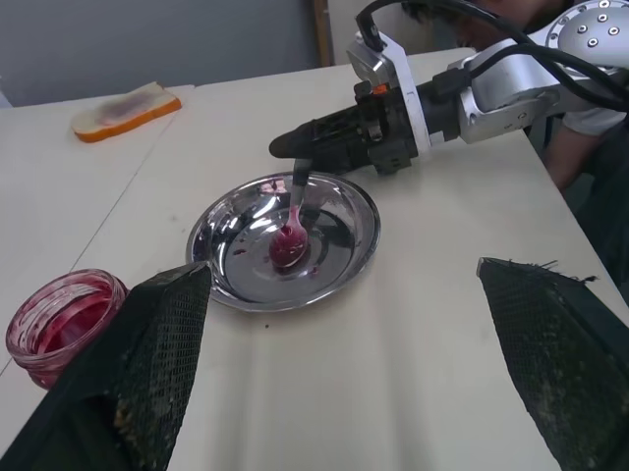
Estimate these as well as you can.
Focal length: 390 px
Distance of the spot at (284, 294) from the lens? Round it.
Approximately 0.27 metres
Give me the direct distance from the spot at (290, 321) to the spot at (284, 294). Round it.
Approximately 0.02 metres
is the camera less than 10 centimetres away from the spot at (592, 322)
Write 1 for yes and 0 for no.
1
